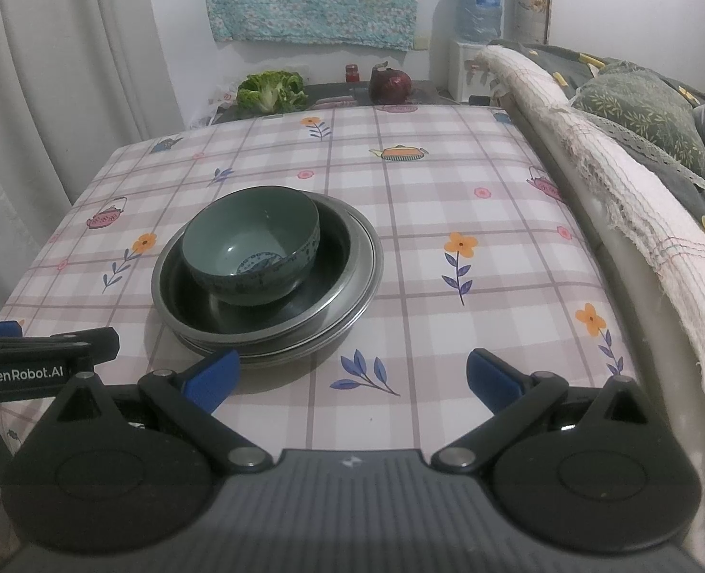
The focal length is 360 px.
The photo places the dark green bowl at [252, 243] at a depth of 32.2 centimetres.
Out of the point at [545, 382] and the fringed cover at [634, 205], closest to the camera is the point at [545, 382].
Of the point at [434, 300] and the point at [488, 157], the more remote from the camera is the point at [488, 157].
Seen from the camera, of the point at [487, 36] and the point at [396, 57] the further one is the point at [396, 57].
